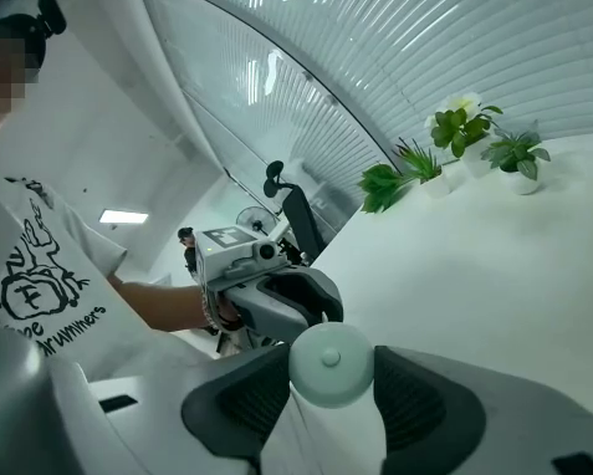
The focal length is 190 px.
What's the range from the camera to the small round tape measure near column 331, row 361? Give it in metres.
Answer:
0.097 m.
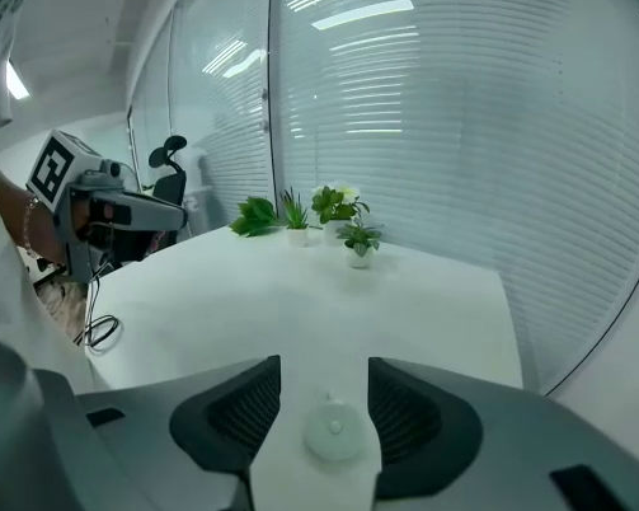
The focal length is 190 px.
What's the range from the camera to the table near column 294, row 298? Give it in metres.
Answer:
0.293 m.
